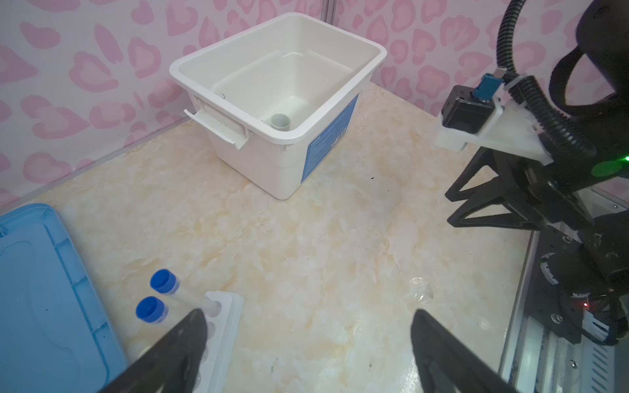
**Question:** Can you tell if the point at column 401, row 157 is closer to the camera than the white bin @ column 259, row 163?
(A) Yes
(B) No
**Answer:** (B) No

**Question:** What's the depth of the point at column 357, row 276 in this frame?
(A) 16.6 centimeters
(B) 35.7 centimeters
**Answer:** (B) 35.7 centimeters

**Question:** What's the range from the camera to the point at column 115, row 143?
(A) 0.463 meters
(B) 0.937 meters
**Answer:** (A) 0.463 meters

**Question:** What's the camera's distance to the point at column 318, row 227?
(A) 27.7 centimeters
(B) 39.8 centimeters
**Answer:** (B) 39.8 centimeters

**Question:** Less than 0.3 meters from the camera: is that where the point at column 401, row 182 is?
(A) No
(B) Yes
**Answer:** (A) No

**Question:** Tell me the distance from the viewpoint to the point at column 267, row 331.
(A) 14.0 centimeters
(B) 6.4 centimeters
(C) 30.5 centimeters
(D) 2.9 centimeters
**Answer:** (C) 30.5 centimeters

